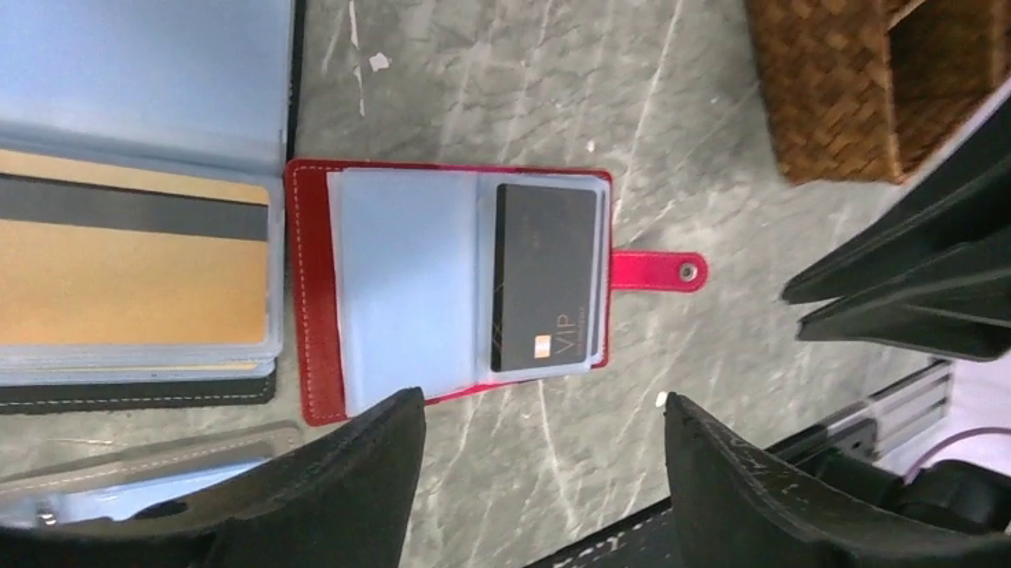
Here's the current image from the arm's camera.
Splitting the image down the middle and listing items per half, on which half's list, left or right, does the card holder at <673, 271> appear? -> Right.
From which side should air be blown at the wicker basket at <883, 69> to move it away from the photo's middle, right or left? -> Left.
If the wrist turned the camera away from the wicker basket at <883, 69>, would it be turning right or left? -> Left.
